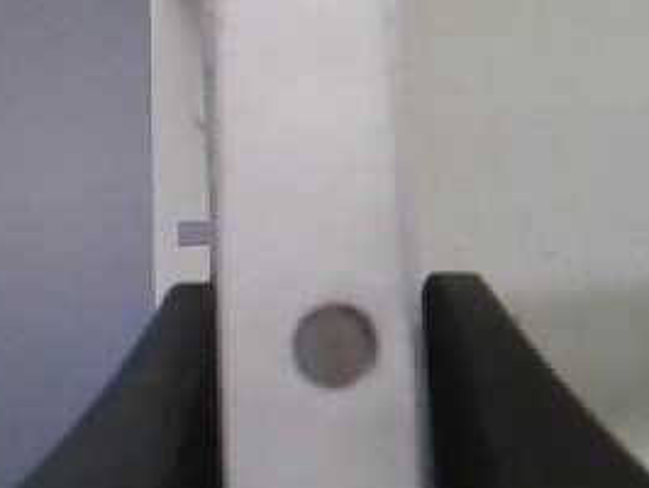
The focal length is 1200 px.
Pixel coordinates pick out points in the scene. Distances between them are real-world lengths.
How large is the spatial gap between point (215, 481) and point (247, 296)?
0.052 feet

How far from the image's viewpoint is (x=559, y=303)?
31.0 cm

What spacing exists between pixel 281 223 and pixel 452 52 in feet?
0.77

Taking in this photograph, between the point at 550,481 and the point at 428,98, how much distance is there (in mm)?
242

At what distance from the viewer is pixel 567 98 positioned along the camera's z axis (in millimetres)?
331

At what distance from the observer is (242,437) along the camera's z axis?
0.312ft

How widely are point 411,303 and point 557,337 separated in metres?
0.21

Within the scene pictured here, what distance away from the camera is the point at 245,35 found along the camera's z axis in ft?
0.32

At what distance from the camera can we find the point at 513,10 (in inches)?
13.04

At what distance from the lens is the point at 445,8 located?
323mm

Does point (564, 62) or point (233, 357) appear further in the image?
point (564, 62)

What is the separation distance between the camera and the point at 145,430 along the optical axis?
9.1cm

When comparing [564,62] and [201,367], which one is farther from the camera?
[564,62]

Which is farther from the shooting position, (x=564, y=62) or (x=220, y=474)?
(x=564, y=62)

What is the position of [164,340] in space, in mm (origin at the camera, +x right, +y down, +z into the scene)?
(-13, 8, 104)

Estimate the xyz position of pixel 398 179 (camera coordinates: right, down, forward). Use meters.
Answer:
(0.006, -0.005, 0.095)

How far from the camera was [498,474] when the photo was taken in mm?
86

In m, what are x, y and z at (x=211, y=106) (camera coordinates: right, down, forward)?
(-0.009, -0.011, 0.099)

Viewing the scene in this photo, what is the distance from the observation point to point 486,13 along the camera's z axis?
12.84 inches

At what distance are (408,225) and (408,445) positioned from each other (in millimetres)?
17

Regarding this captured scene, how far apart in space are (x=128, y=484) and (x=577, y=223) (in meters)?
0.25
